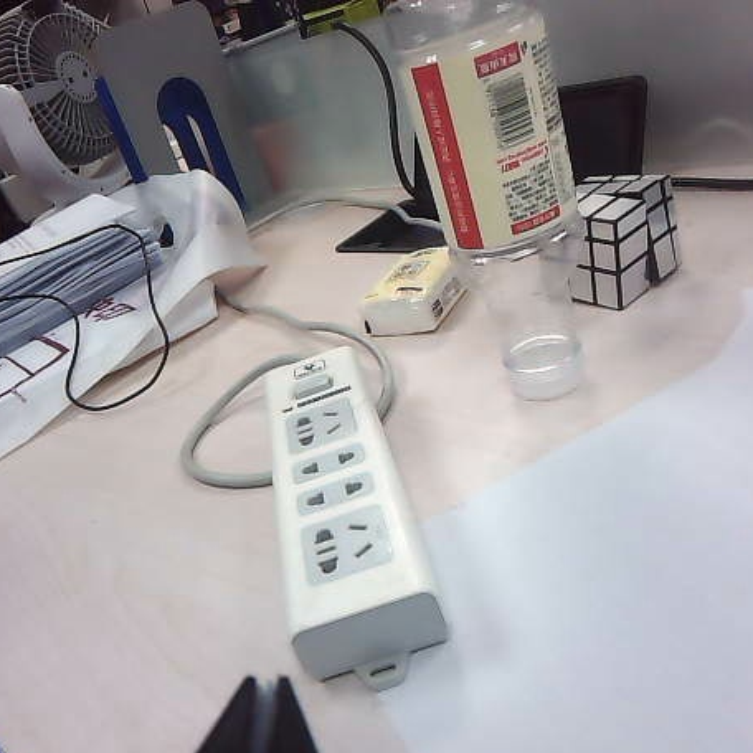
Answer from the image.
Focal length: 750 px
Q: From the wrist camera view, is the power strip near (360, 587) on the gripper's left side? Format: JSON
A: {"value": false}
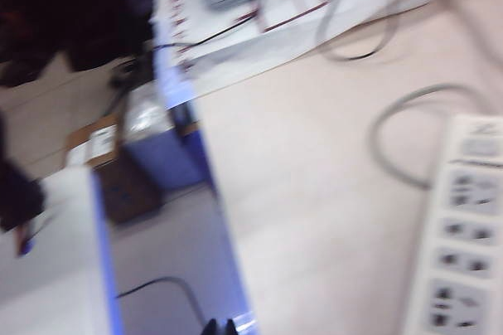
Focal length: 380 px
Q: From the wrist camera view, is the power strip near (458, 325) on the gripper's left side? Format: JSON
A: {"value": false}
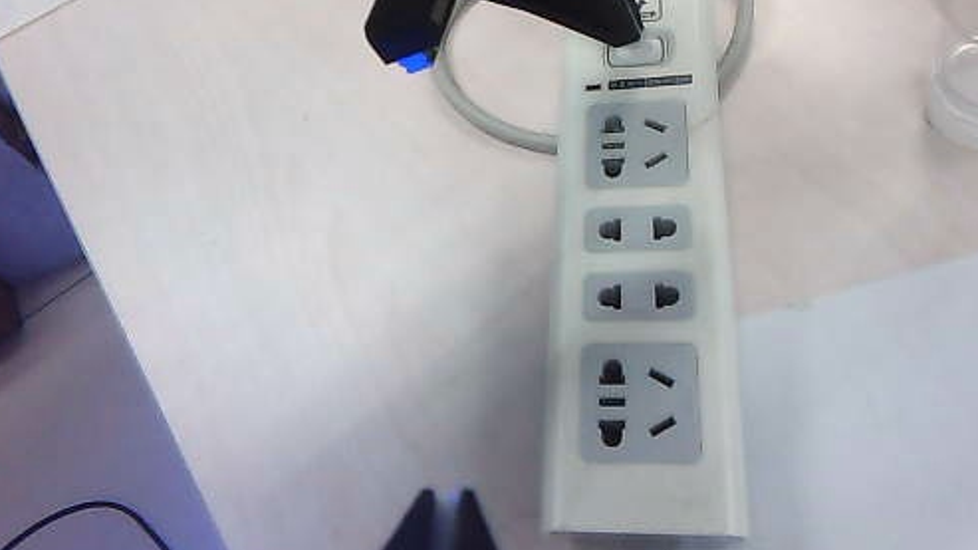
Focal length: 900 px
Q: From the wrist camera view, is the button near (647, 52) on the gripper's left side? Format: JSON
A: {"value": false}
